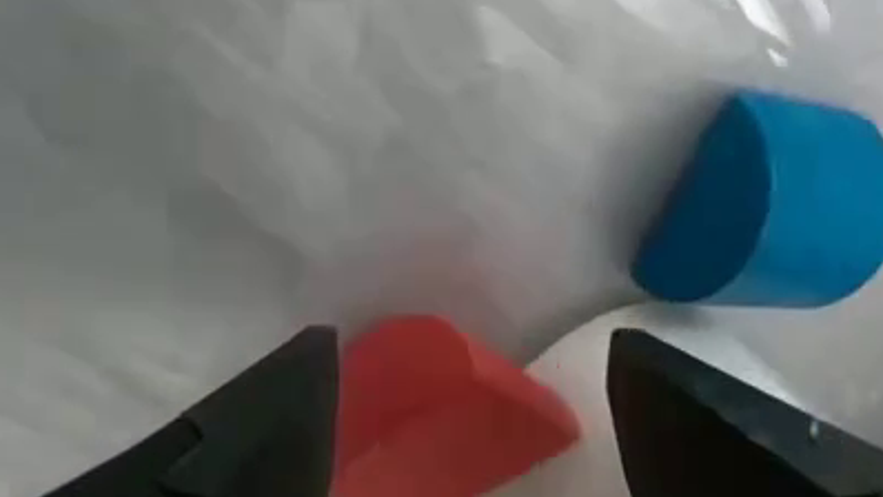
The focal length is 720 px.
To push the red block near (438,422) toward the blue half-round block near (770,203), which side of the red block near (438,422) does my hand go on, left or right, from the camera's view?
left
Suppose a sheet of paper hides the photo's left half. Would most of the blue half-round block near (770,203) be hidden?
no
